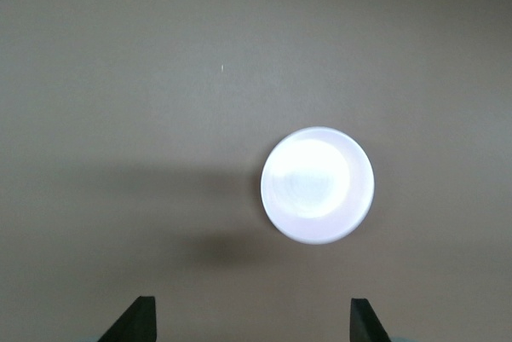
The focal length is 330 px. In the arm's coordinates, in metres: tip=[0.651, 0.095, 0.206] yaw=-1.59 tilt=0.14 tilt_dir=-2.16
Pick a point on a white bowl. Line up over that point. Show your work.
White bowl: pixel (317, 177)
Spot straight below the gripper: (244, 204)
Offset right in the image ≈ 0.083 m
Offset up in the image ≈ 0.028 m
Image right, in the arm's axes = (cos(yaw), sin(yaw)) = (cos(-1.59), sin(-1.59)) = (-0.019, -1.000)
Image up, in the arm's axes = (-sin(yaw), cos(yaw)) = (1.000, -0.019)
Move = offset right × image right + offset up × image up = 0.083 × (-0.019, -1.000) + 0.028 × (1.000, -0.019) = (0.026, -0.084) m
Goal = tip + move = (0.651, 0.095) + (0.026, -0.084) = (0.677, 0.011) m
Length of the move = √(0.026² + (-0.084)²) = 0.088 m
Lined up before the move (within 0.02 m)? 0.088 ≥ 0.02, so no
